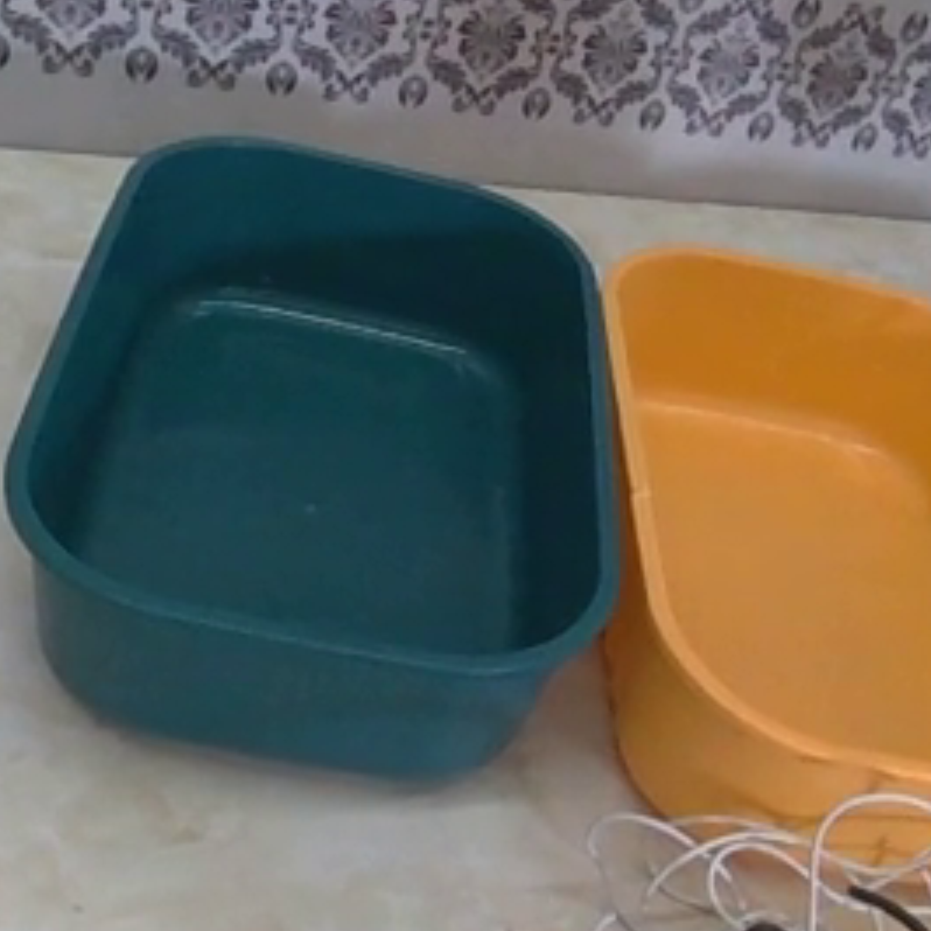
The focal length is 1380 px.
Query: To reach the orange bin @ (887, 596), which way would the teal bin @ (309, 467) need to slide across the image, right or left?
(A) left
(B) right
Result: B
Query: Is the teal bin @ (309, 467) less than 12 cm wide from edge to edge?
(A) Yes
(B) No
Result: B
